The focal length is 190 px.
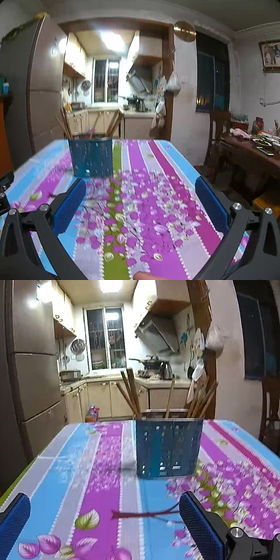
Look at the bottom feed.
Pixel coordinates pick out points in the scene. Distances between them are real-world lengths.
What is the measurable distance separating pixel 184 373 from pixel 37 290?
1.845 meters

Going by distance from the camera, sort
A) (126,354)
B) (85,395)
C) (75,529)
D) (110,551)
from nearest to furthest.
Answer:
(110,551) < (75,529) < (85,395) < (126,354)

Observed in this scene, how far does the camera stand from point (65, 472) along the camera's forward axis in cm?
43.1

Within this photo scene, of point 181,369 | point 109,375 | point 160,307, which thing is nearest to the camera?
point 160,307

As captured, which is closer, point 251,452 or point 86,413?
point 251,452

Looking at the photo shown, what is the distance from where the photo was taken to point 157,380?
7.057ft

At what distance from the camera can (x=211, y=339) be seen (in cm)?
141.7

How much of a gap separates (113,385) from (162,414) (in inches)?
111.55

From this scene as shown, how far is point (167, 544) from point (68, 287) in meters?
3.141

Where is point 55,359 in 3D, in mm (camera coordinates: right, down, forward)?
(-592, -452, 1207)

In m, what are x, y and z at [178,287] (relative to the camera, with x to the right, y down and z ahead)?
(0.478, -1.375, 1.554)

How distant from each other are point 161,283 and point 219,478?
189.3cm

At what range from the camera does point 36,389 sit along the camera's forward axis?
36.34 inches

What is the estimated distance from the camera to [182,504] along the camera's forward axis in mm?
107

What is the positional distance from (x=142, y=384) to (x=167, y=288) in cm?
111.2

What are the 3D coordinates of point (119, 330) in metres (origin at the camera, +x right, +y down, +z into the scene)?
(-0.342, -1.814, 3.458)

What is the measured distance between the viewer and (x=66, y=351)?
3.245 m

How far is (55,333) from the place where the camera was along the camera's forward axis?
2589 mm

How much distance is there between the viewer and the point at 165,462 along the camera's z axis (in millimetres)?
404

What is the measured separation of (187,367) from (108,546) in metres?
2.174

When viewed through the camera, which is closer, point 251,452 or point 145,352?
point 251,452

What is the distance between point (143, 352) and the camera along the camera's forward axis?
3.473 m

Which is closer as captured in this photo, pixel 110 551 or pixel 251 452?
pixel 110 551
